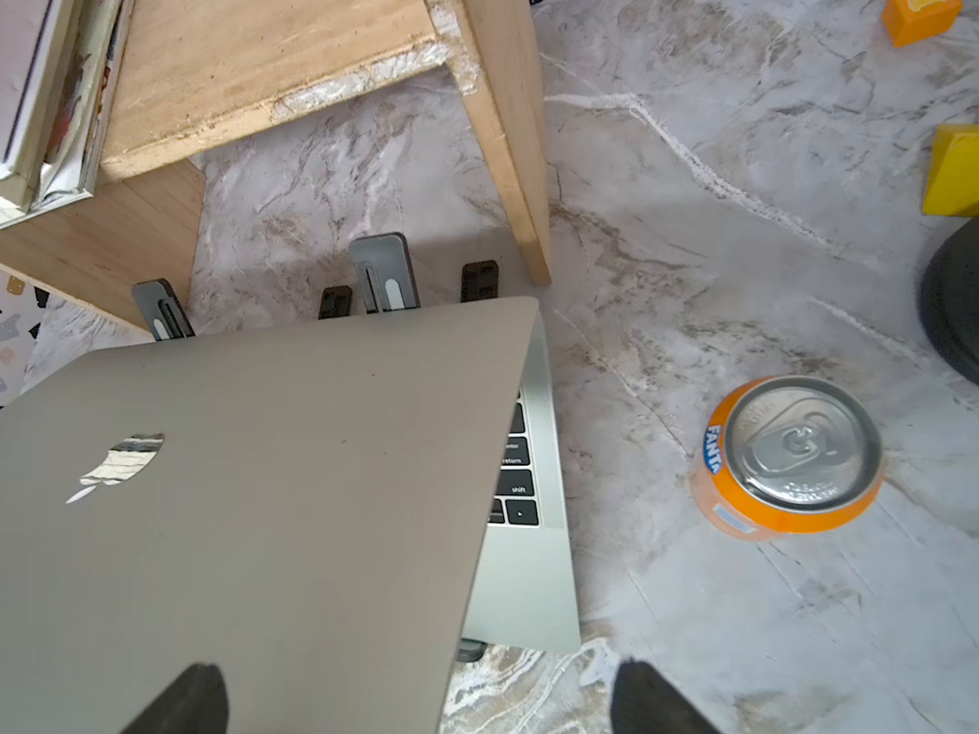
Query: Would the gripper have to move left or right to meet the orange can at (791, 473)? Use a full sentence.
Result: The orange can at (791, 473) lies to the gripper's right.
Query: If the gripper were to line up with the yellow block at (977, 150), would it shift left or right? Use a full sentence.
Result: The yellow block at (977, 150) lies to the gripper's right.
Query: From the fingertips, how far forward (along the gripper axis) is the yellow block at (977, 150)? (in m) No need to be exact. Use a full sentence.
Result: Along the tool axis, the yellow block at (977, 150) sits beyond the tool tip by 0.25 meters.
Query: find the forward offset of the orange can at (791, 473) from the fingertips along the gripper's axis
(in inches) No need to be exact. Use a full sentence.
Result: To be level with the orange can at (791, 473), the gripper must still advance 4 inches.
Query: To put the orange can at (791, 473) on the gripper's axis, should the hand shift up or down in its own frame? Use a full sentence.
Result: In the gripper's frame, pointing straight at the orange can at (791, 473) requires the gripper to move down.
